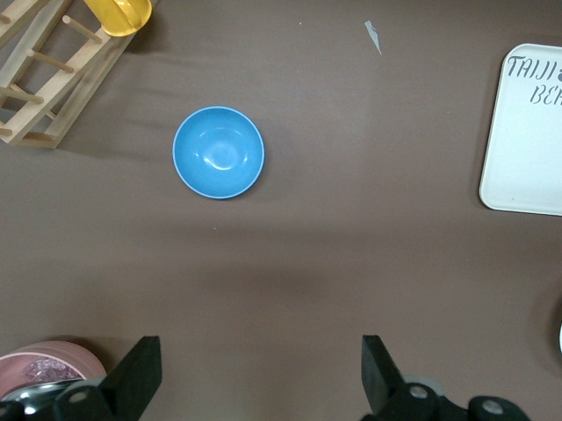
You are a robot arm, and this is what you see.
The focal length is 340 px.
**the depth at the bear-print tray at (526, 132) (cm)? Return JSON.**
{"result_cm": 55.7}

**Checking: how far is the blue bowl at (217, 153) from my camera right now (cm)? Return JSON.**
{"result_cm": 54.1}

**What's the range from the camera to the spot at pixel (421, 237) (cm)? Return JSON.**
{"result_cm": 58.4}

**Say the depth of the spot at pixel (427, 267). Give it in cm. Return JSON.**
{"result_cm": 59.3}

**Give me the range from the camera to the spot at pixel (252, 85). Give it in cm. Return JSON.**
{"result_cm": 53.7}

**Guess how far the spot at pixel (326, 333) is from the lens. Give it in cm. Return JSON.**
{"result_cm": 60.9}

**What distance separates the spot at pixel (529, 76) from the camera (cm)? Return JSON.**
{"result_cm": 54.2}

